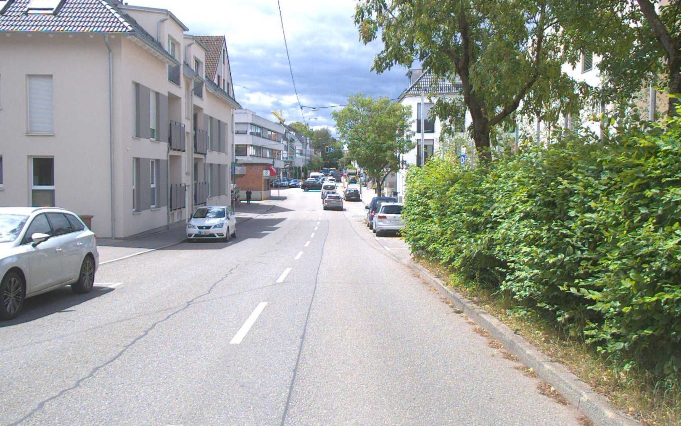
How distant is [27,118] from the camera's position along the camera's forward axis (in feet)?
81.5

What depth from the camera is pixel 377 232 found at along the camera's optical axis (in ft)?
104

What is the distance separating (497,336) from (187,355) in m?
3.52

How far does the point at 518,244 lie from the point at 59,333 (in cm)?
557

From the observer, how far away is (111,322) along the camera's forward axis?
331 inches

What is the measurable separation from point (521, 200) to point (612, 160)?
189 cm

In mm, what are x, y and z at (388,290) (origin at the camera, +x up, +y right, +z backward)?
(-1343, 868, -11745)

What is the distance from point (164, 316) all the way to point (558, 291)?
508 centimetres

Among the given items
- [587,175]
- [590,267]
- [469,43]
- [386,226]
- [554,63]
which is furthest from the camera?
[386,226]

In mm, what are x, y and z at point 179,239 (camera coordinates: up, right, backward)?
(-1027, -6618, -26829)

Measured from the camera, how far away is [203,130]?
40031mm

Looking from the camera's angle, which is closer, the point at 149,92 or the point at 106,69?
the point at 106,69

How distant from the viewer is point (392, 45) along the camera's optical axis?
11599 mm

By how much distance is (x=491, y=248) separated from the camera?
9165 millimetres

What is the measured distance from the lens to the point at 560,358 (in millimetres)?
5960

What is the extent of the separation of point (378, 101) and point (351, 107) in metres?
1.90

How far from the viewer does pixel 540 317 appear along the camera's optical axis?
25.3 feet

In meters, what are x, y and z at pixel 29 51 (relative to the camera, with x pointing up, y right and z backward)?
(5.68, -11.47, -24.18)

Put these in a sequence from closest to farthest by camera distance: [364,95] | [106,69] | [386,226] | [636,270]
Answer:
[636,270]
[106,69]
[386,226]
[364,95]

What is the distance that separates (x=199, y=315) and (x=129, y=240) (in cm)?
1702

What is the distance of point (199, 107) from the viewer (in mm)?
39449

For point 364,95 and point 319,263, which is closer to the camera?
point 319,263

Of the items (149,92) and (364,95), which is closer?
(149,92)
